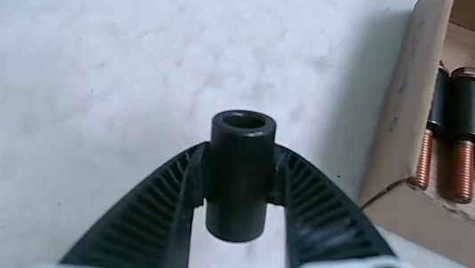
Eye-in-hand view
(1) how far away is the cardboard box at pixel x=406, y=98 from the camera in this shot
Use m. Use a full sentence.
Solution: The range from the camera to the cardboard box at pixel x=406, y=98 is 0.186 m.
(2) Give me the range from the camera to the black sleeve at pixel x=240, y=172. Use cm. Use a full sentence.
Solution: The distance between the lens and the black sleeve at pixel x=240, y=172 is 12.0 cm.
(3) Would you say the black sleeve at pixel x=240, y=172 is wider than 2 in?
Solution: no
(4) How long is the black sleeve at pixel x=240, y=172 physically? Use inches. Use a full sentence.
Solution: Measured end to end, the black sleeve at pixel x=240, y=172 is approximately 1.7 in.
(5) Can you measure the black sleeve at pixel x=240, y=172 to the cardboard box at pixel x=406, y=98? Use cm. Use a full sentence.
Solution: From the black sleeve at pixel x=240, y=172 to the cardboard box at pixel x=406, y=98 it is 10.2 cm.
